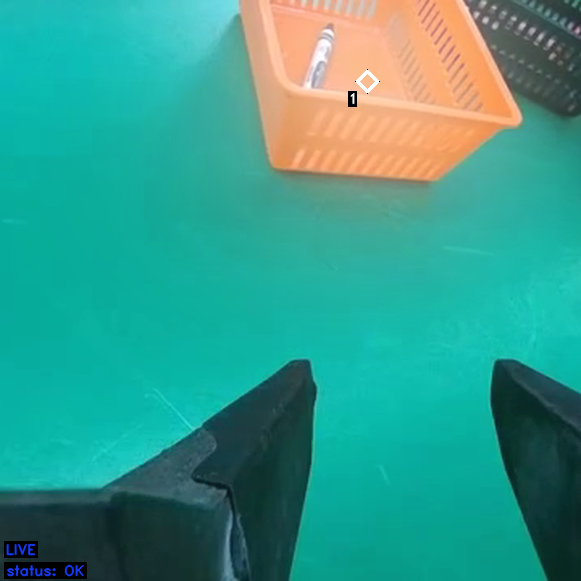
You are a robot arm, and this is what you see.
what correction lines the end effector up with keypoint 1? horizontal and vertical Shift 0.4 cm to the left and 6.8 cm up.
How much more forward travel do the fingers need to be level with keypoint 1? 22.2 cm along the approach axis.
